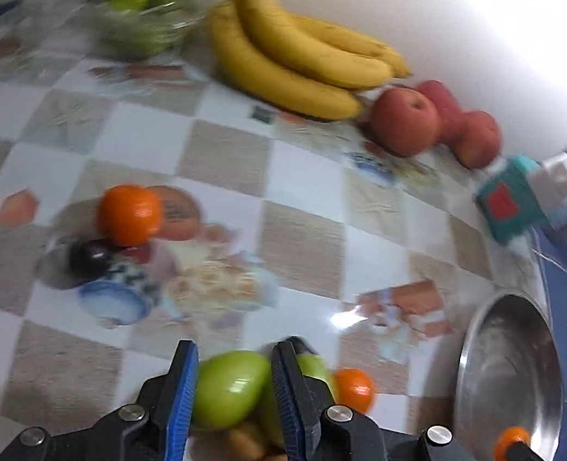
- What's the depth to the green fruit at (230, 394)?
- Somewhere near 5.7 inches.
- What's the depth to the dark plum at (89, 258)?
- Somewhere near 6.2 inches.
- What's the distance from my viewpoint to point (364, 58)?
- It's about 11.3 inches away.
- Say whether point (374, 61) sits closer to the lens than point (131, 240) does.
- No.
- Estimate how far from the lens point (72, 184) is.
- Close to 7.7 inches.
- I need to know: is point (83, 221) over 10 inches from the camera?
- No.
